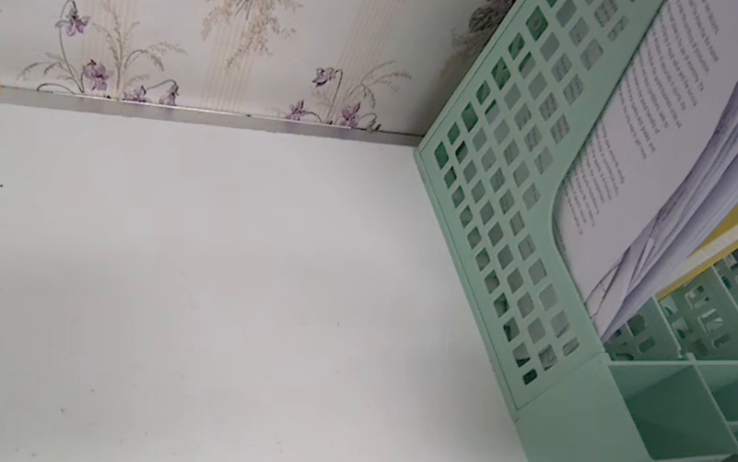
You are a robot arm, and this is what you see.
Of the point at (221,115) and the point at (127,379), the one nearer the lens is the point at (127,379).
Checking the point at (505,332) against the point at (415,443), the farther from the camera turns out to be the point at (505,332).
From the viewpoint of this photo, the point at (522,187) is 50 centimetres away.
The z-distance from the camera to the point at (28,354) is 33 centimetres.
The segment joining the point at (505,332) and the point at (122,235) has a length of 29 centimetres.
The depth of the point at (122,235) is 42 centimetres.
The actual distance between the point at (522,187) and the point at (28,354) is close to 37 centimetres.
